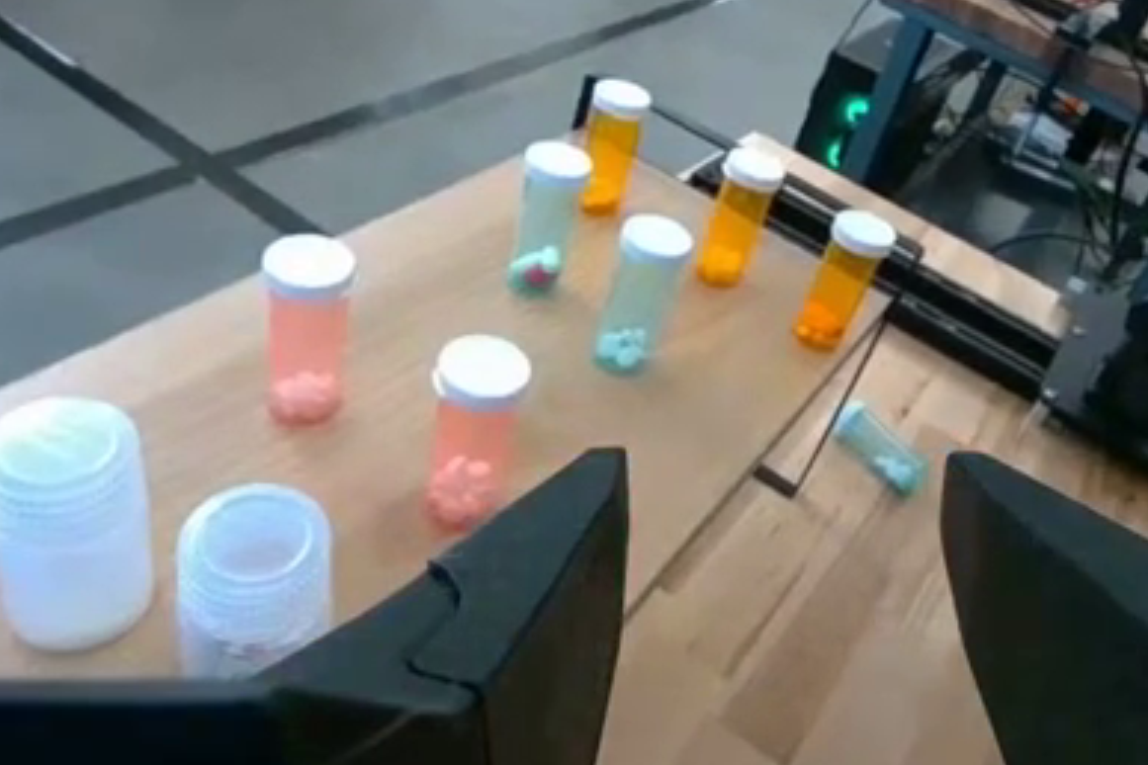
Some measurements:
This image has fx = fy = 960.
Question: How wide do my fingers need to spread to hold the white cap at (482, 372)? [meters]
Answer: I'd put it at 0.026 meters.

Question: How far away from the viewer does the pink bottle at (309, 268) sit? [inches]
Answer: It's roughly 11.3 inches from the lens.

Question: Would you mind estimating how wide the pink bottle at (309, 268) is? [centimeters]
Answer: Somewhere near 2.2 centimeters.

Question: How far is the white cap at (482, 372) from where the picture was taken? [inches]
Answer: Depth: 10.8 inches.

